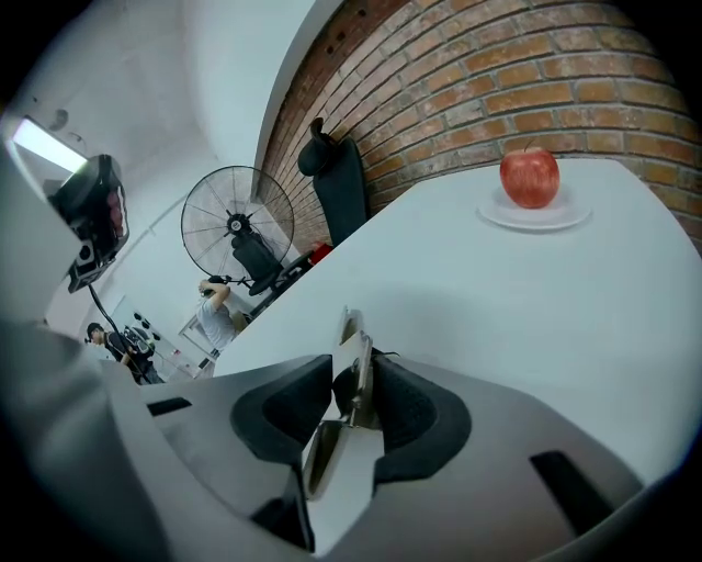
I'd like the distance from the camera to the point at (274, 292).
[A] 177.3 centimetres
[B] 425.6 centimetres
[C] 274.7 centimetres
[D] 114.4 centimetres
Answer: [C]
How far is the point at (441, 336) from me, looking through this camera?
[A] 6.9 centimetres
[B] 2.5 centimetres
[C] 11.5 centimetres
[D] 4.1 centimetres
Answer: [C]
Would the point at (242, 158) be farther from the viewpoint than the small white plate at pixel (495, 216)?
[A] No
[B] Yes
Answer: [B]
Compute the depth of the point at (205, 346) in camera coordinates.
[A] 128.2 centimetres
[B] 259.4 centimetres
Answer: [B]
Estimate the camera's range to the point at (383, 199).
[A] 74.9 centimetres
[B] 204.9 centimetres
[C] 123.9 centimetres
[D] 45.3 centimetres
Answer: [A]
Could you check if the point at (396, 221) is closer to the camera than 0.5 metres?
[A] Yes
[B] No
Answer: [A]
